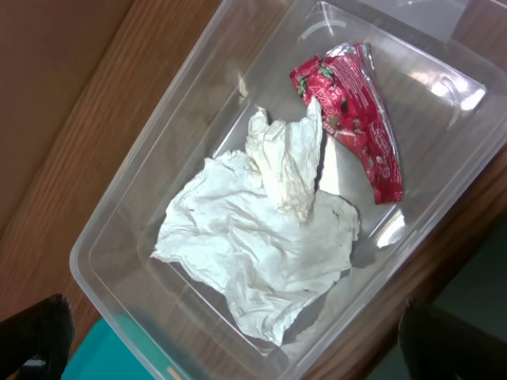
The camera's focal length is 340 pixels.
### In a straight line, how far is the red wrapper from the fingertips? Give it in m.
About 0.239 m.

